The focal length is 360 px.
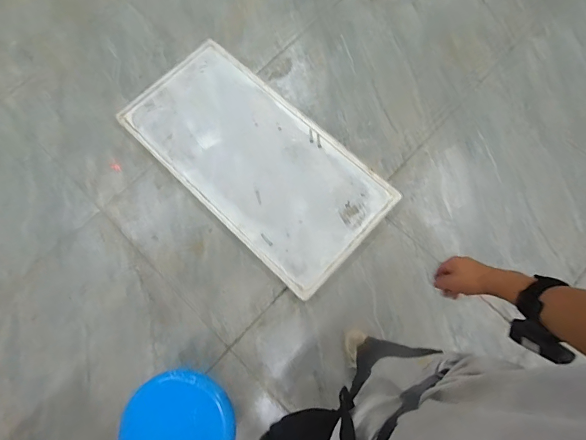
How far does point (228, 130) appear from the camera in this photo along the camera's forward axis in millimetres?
1584

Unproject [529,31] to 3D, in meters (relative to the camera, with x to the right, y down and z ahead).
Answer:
(1.107, -0.884, 1.690)

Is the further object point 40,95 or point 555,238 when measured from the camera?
point 40,95

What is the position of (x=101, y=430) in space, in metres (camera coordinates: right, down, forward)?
(-0.689, 0.756, 1.294)

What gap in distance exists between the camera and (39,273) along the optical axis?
1.427m

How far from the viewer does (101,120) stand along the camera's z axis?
1634mm

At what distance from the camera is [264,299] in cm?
137.8

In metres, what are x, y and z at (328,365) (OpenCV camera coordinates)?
(0.131, 0.534, 1.324)

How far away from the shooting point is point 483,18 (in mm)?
1735

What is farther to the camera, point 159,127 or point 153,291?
point 159,127

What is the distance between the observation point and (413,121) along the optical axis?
5.164ft

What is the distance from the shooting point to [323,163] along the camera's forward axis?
1516 millimetres

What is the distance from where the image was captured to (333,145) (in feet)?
5.046

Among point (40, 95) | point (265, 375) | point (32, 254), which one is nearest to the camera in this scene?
point (265, 375)

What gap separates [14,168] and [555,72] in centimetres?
244.0

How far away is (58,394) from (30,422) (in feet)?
0.406

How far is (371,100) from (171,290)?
3.871 ft

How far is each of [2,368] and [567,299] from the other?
175.7 centimetres

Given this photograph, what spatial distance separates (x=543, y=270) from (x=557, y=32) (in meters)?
1.136

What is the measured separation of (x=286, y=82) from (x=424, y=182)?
2.513ft

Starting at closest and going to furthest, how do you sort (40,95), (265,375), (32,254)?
(265,375), (32,254), (40,95)

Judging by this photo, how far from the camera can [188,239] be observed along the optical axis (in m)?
1.475

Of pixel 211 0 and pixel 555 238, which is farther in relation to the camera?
pixel 211 0
